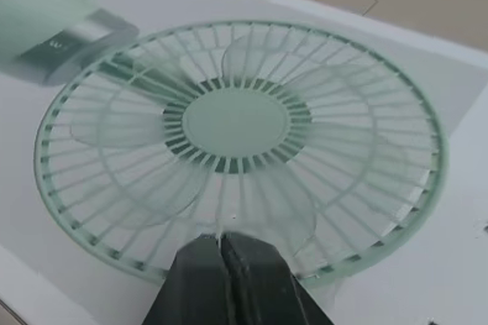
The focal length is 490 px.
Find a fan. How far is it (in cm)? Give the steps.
Position in the image: (279, 132)
Edges: (36, 149), (446, 152)
Size in pixels = √((446 − 36)² + (152 − 149)²) = 410 px
True size ≈ 10.8 cm
Distance = focal length × true size / size in pixels = 490 × 10.8 / 410 = 12.9 cm
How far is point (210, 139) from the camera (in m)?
0.130
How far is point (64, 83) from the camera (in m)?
0.149
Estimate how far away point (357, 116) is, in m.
0.132
